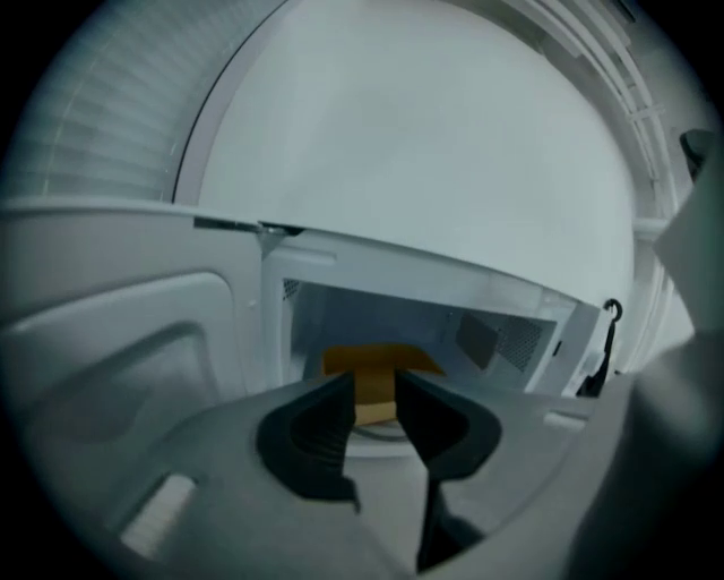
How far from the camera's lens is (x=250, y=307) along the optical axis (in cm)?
8.9

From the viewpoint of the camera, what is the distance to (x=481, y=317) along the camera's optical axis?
28.3 cm

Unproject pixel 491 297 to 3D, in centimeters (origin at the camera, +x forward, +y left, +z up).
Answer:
(12.5, -10.6, -0.7)

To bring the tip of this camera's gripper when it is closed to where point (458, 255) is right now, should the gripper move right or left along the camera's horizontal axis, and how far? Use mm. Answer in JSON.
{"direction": "right", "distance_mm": 61}

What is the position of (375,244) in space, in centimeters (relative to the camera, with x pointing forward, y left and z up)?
(10.9, -0.6, 2.9)

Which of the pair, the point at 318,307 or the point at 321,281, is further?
the point at 318,307

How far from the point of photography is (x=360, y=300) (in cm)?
42.0

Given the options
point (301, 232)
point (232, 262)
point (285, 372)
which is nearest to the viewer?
point (232, 262)

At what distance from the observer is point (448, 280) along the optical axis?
11.8 centimetres

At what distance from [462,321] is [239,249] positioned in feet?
1.281

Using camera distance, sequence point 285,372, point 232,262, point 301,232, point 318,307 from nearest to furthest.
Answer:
point 232,262 < point 301,232 < point 285,372 < point 318,307

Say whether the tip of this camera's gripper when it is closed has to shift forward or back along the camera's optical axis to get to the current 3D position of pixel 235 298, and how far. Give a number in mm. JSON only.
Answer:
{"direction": "back", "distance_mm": 33}

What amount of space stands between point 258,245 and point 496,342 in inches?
13.12

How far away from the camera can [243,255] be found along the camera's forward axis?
0.077 m

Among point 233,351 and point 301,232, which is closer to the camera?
point 233,351

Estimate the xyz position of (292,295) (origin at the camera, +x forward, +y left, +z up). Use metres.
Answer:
(0.135, 0.061, -0.005)

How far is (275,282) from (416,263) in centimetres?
9.8

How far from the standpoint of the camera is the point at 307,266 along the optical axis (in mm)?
108

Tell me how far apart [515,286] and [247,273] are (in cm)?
20.6

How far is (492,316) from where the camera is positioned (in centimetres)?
25.5

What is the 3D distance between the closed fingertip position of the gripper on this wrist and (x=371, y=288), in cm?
5.4

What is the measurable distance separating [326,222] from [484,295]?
0.436ft

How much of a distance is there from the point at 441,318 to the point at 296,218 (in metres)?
0.413

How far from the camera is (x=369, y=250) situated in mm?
109

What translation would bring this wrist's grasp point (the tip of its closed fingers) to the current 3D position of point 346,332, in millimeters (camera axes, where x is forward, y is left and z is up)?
(304, 56, -55)

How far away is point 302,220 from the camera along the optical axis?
0.100 meters

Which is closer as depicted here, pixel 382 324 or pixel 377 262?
pixel 377 262
